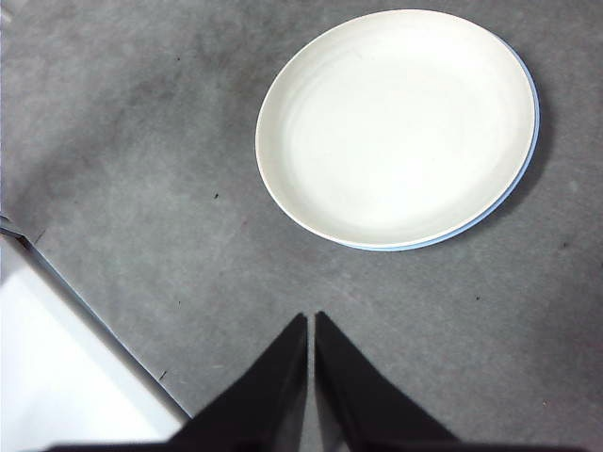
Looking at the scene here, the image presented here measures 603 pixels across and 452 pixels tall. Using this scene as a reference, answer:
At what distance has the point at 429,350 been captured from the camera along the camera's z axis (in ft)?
0.932

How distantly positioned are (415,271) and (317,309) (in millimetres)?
77

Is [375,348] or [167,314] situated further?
[167,314]

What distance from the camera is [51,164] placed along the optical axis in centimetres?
47.8

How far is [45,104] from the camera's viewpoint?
51.7 cm

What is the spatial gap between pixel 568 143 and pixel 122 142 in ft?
1.339

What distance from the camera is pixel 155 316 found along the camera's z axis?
1.201ft

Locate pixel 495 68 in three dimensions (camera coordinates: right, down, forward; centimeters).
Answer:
(13.7, -11.5, 31.4)

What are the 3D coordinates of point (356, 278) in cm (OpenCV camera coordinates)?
(3.6, 4.1, 32.0)

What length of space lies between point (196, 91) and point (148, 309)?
222 mm

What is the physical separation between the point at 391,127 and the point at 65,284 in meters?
0.341

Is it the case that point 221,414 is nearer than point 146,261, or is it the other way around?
point 221,414

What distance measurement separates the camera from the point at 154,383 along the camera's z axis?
0.346 metres

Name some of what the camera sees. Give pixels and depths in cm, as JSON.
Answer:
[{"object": "bare worktop", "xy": [132, 169], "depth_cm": 43.3}, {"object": "white plate", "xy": [396, 127], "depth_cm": 34.3}]

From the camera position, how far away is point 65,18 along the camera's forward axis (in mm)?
565

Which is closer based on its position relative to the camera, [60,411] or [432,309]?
[432,309]

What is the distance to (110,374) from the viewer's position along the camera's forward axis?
36.3cm

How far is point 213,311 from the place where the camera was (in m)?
0.349
